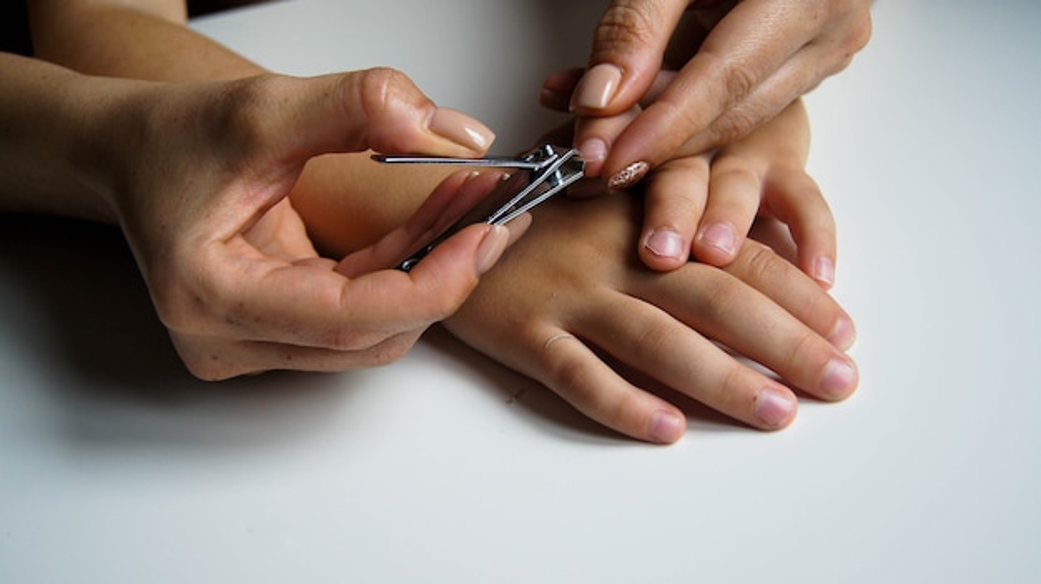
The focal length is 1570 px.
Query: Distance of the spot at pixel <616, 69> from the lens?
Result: Approx. 43.3 centimetres
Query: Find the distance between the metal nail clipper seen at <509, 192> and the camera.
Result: Approx. 40.0 centimetres
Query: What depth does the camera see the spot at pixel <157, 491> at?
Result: Approx. 40.3 centimetres
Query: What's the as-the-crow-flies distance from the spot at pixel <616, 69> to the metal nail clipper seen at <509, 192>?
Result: Approx. 5.7 centimetres
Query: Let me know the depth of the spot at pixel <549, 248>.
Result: Approx. 45.9 centimetres
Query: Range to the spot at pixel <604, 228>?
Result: Approx. 45.7 centimetres
